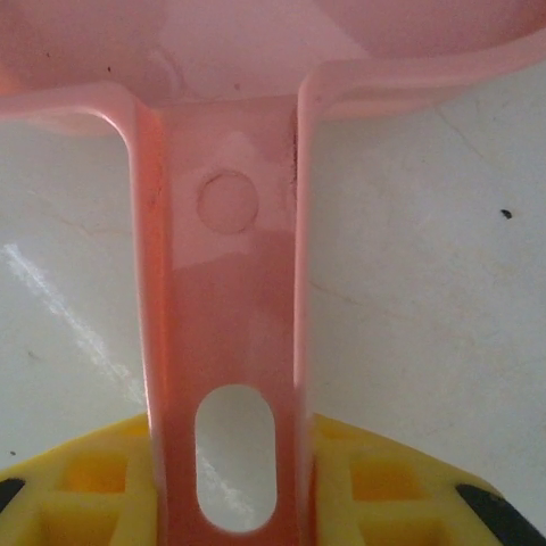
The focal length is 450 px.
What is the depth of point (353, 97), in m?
0.07
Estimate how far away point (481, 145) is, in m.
0.09
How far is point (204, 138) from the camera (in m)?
0.07
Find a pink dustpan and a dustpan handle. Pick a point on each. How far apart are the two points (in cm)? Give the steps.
Pink dustpan: pixel (215, 90), depth: about 9.7 cm
Dustpan handle: pixel (217, 176), depth: about 7.1 cm
Difference across the image: about 2.5 cm
Depth difference = 9.7 - 7.1 = 2.6 cm
Straight-line distance = sqrt(difference across the image^2 + depth difference^2) = sqrt(2.5^2 + 2.6^2) = 3.6 cm
